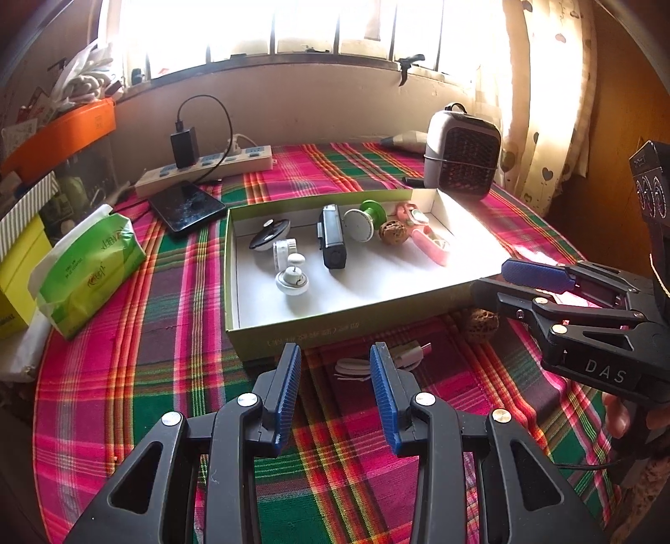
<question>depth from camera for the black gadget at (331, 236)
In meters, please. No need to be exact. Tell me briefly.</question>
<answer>The black gadget at (331, 236) sits 0.21 m from the camera.</answer>
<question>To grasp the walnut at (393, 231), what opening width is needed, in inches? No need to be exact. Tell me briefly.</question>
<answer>The true width of the walnut at (393, 231) is 1 in.</answer>
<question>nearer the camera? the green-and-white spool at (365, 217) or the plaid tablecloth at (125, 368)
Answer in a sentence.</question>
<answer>Of the green-and-white spool at (365, 217) and the plaid tablecloth at (125, 368), nearest the camera position is the plaid tablecloth.</answer>
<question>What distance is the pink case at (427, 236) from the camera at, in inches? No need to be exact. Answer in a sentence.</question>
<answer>The pink case at (427, 236) appears at a camera distance of 10 in.</answer>
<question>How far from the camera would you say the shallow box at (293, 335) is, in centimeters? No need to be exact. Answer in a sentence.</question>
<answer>Seen from the camera, the shallow box at (293, 335) lies at a depth of 15 cm.</answer>
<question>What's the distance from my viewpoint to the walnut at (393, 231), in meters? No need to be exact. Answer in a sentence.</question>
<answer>The walnut at (393, 231) appears at a camera distance of 0.23 m.</answer>
